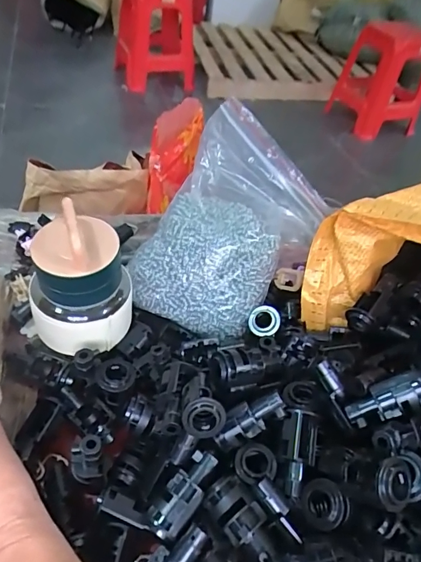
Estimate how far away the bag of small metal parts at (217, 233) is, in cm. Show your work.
Edges: (249, 110), (140, 308)
Physical size ≈ 20.0 cm
Size in pixels = √((249 − 140)² + (308 − 110)²) = 226 px
Focal length ≈ 430 px
Distance from the camera = focal length × physical size / size in pixels = 430 × 20.0 / 226 = 38.1 cm
